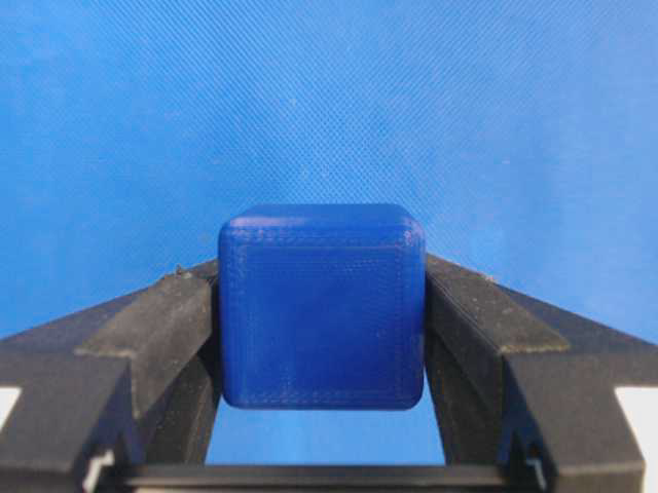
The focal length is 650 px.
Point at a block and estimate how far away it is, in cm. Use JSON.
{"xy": [323, 281], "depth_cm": 12.0}
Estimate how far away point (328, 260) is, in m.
0.120
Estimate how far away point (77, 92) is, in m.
0.201
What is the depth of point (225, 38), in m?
0.198
